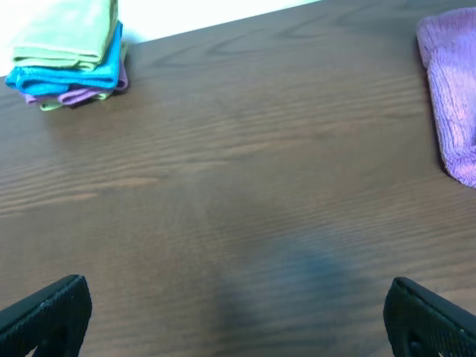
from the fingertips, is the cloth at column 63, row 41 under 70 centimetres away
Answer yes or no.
yes
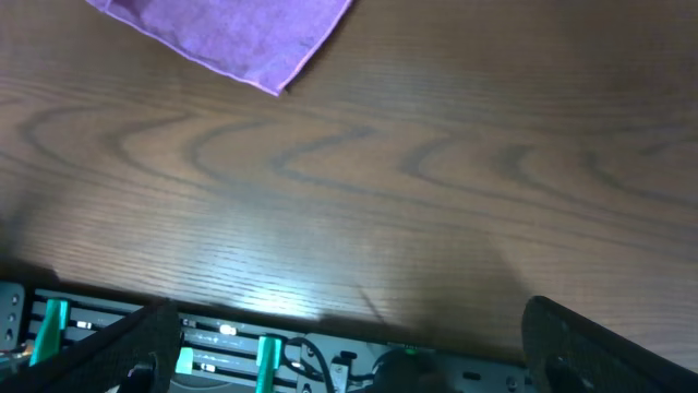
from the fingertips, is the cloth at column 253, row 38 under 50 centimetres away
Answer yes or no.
yes
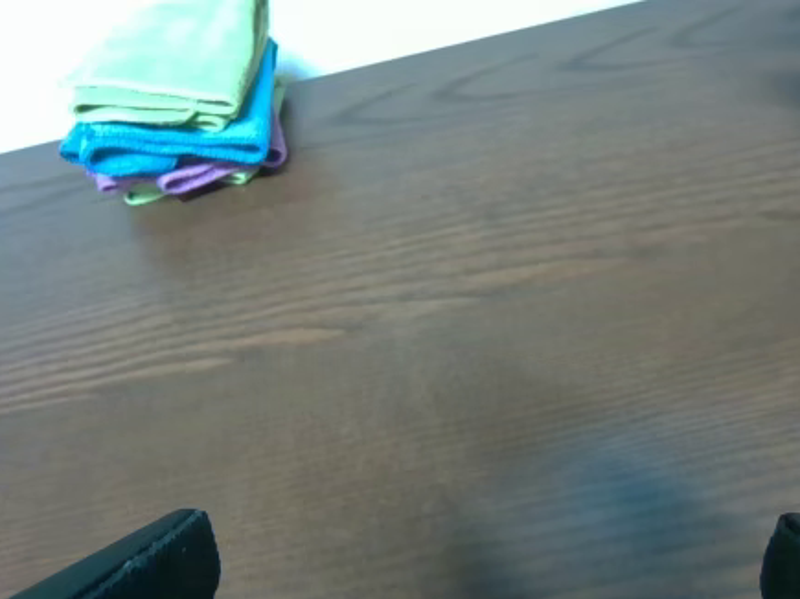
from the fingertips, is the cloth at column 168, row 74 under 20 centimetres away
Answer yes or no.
no
